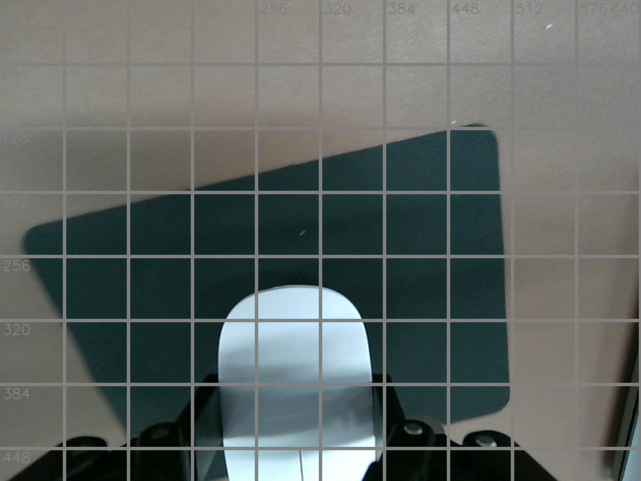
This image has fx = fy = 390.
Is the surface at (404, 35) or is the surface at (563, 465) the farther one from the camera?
surface at (563, 465)
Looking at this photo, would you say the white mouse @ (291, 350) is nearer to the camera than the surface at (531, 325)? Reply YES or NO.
YES
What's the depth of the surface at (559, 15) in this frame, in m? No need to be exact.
0.15
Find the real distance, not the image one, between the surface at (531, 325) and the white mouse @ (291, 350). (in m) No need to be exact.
0.13
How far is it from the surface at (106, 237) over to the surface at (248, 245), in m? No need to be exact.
0.06
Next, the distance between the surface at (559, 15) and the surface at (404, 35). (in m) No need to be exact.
0.06
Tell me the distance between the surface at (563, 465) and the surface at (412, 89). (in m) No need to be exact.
0.25
